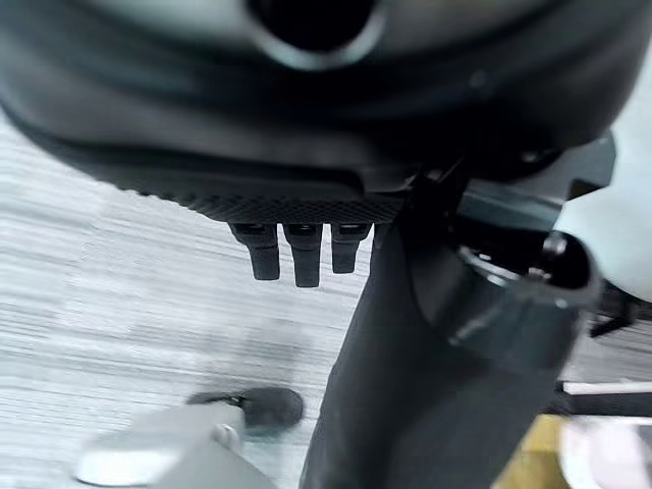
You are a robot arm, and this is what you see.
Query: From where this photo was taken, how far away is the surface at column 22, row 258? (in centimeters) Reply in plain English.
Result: Its depth is about 52 centimetres.
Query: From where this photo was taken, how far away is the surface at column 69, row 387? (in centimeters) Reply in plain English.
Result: Its depth is about 49 centimetres.
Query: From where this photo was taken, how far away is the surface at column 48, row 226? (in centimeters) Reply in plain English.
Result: Its depth is about 55 centimetres.
